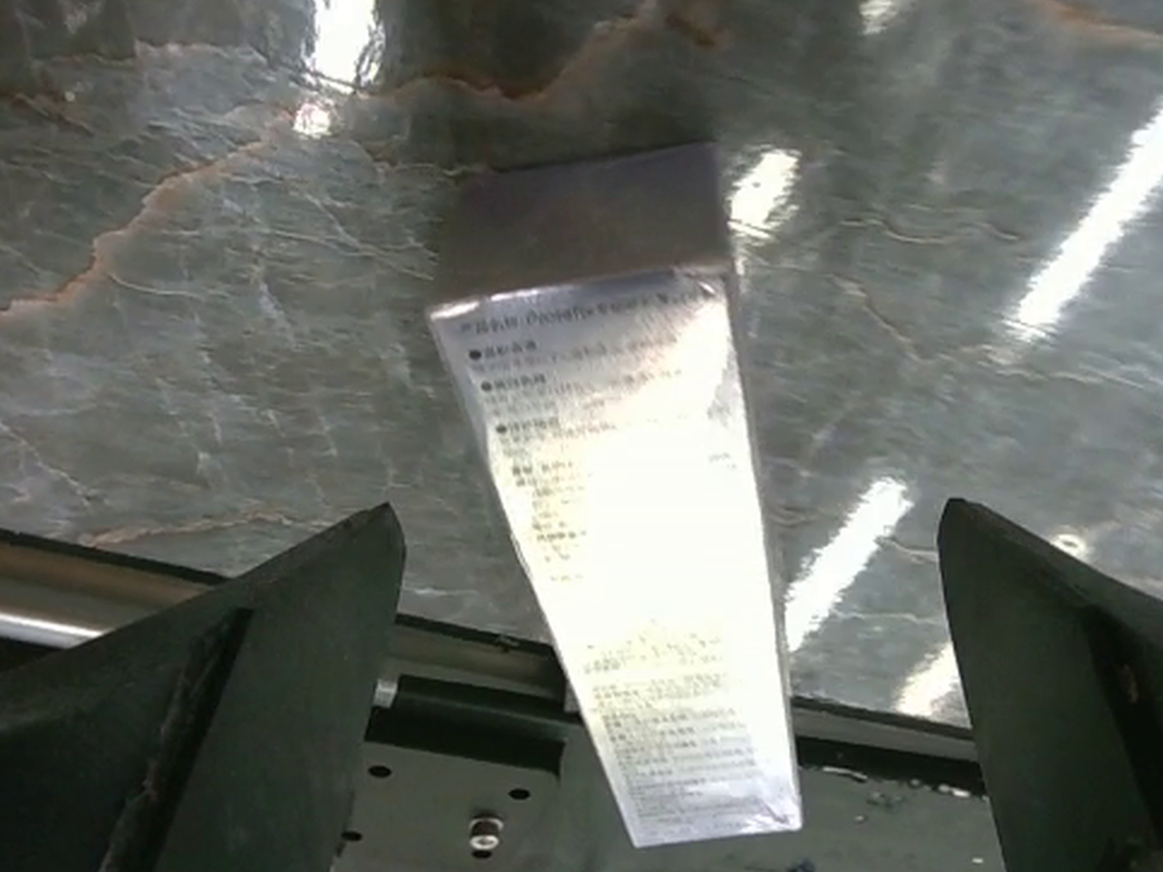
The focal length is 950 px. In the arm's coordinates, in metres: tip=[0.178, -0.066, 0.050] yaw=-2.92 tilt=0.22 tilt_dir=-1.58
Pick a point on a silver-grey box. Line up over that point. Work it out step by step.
Silver-grey box: pixel (581, 319)
Where the gripper would land: (665, 493)
Offset right in the image ≈ -0.012 m
Offset up in the image ≈ 0.035 m
Image right, in the arm's axes = (cos(yaw), sin(yaw)) = (cos(-2.92), sin(-2.92)) = (-0.976, -0.220)
Image up, in the arm's axes = (-sin(yaw), cos(yaw)) = (0.220, -0.976)
Move = offset right × image right + offset up × image up = -0.012 × (-0.976, -0.220) + 0.035 × (0.220, -0.976) = (0.019, -0.032) m
Target = tip + move = (0.178, -0.066) + (0.019, -0.032) = (0.197, -0.098) m
Distance to move = √(0.019² + (-0.032)²) = 0.037 m
Lined up before the move (within 0.02 m)? 0.037 ≥ 0.02, so no
